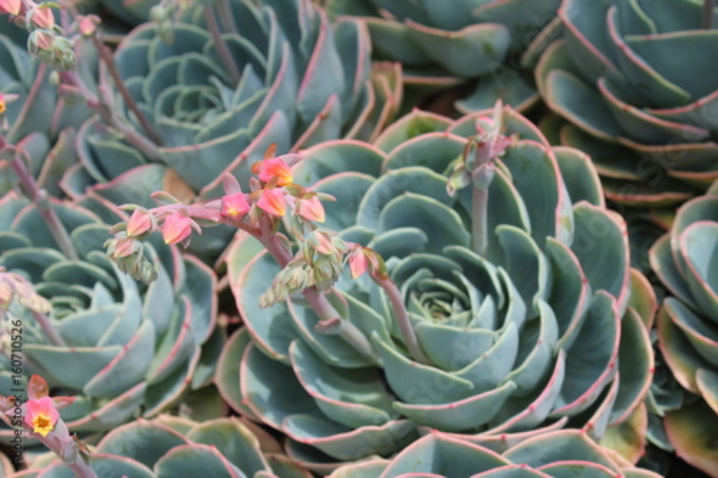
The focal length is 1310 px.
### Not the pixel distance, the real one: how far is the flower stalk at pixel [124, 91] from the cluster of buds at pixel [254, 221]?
roughly 179 millimeters

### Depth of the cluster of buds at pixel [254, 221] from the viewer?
354 millimeters or so.

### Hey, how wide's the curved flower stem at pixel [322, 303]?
5 millimeters, roughly.

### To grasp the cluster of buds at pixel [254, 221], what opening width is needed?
Somewhere near 43 millimeters.

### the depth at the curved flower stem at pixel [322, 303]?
About 413 millimeters from the camera.

